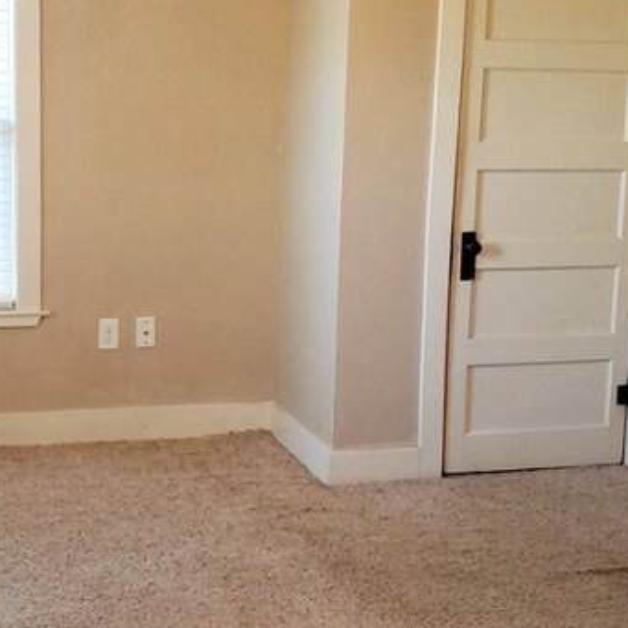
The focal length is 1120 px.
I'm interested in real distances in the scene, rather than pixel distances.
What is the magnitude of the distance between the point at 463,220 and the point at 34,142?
1648 millimetres

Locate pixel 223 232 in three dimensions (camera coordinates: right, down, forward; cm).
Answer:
(-37, -33, 453)

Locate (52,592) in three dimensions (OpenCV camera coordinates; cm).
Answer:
(-74, 79, 315)

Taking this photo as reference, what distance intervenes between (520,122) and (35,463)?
7.26 feet

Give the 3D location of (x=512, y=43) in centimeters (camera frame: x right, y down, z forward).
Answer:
(72, -98, 409)

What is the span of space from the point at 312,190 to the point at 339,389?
0.76m

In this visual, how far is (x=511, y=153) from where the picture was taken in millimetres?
4165

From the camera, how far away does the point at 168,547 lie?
3.50m

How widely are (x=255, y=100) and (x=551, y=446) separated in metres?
1.79

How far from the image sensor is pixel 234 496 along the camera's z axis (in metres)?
3.97

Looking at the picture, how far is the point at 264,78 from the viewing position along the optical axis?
4456 millimetres

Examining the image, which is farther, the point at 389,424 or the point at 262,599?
the point at 389,424

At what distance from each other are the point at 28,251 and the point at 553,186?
79.3 inches

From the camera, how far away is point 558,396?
442 centimetres

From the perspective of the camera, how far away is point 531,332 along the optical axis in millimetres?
4328

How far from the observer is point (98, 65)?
4.24 meters

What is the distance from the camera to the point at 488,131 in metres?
4.13

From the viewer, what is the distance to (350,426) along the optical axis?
163 inches

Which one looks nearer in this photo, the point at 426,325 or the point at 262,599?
the point at 262,599

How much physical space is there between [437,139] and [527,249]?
22.3 inches

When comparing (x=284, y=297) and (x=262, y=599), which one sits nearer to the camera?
(x=262, y=599)
